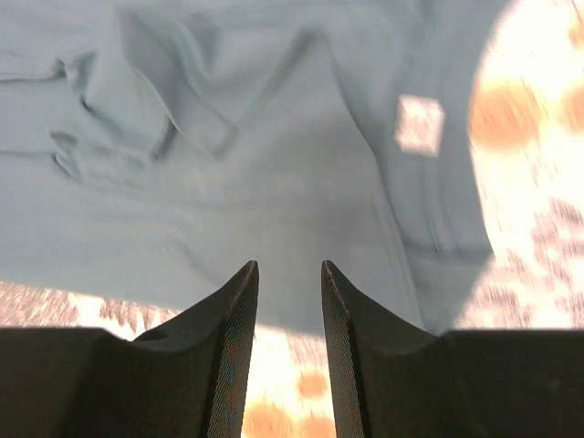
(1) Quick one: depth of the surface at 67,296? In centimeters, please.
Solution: Approximately 29.9 cm.
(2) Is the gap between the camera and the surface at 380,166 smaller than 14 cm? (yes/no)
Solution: no
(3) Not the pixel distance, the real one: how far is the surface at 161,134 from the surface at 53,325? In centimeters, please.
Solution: roughly 20.1 cm
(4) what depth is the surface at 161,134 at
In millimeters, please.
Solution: The camera is 249 mm from the surface at 161,134.
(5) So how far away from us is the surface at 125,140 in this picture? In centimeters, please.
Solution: Its depth is about 25.7 cm.
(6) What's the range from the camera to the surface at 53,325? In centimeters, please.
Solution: Looks like 31.0 cm.
